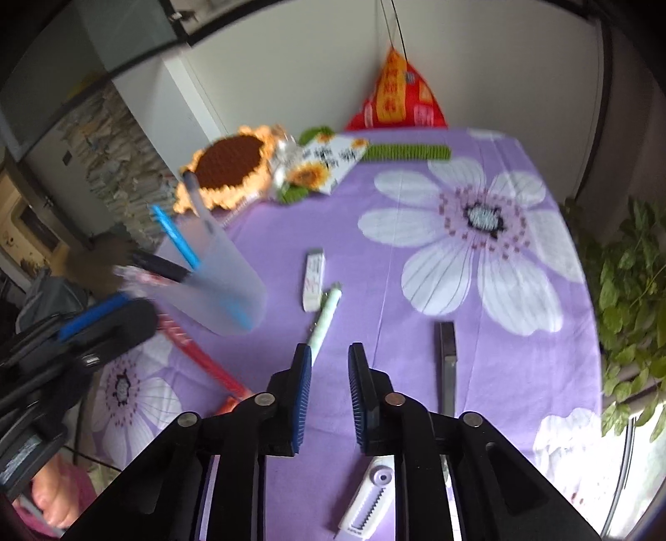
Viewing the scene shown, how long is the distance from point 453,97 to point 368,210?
44.9 cm

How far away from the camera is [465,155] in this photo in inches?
11.39

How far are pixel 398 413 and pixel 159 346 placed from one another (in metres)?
0.294

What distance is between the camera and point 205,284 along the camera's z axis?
16.8cm

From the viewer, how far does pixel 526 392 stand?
13.7 centimetres

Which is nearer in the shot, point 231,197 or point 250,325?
point 250,325

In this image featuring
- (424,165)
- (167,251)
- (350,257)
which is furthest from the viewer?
(424,165)

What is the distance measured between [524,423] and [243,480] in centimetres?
18.8

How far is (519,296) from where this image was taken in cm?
17.8

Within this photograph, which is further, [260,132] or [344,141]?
[260,132]

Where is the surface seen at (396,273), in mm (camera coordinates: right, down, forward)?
(58, -10, 225)

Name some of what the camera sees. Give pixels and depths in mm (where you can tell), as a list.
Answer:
- purple-white cutter (365,500): 122 mm
- plant (625,282)
- white eraser (314,278): 232 mm
- black flat clip (445,357): 166 mm
- light green pen (326,316): 214 mm

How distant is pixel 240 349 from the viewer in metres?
0.223

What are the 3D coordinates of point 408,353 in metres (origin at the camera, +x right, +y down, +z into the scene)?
(0.059, 0.052, 0.183)

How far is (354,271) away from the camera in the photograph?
238 millimetres

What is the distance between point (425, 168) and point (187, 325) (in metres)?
0.349

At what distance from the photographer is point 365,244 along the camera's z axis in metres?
0.251

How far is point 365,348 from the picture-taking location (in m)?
0.195
